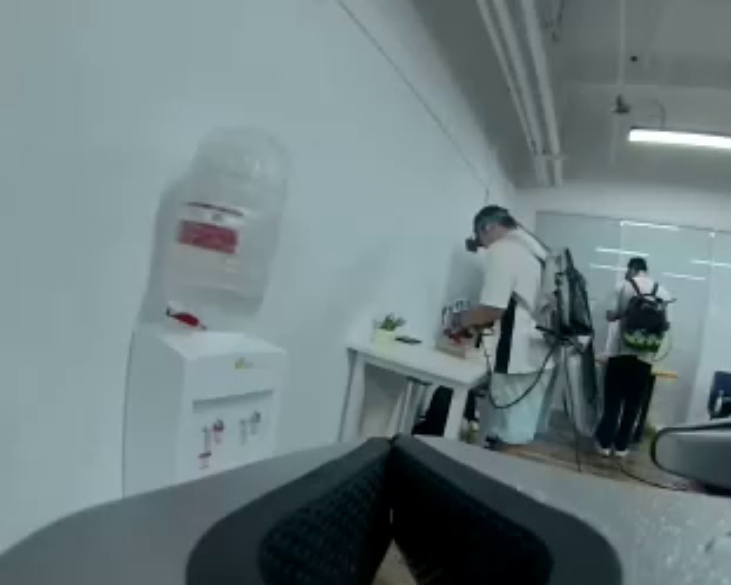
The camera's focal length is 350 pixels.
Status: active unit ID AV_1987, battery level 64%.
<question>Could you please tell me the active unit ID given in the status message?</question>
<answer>AV_1987</answer>
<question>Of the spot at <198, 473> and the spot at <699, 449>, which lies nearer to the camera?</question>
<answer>The spot at <699, 449>, it seems.</answer>
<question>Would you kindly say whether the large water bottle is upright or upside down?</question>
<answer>Upside down, on the dispenser</answer>
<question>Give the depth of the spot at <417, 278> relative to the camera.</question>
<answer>Somewhere near 2.24 m.</answer>
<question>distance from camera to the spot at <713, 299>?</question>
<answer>It's about 3.02 m away.</answer>
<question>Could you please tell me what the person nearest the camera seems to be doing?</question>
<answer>They seem to be handling some items on a table while wearing head-mounted gear and a backpack.</answer>
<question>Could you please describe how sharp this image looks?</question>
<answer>The image is rather soft and low in resolution, so fine details are blurred.</answer>
